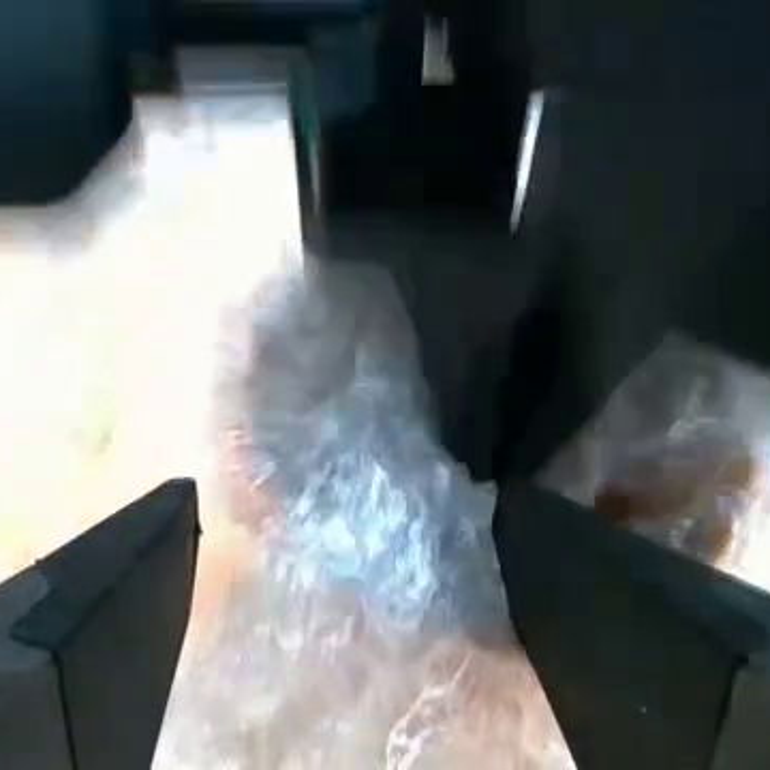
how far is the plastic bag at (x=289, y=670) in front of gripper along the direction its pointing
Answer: 3.7 cm.
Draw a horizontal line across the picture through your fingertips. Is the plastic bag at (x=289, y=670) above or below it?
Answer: Below.
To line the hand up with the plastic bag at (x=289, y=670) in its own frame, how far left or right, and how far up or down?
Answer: 1.1 cm to the left; 6.4 cm down.
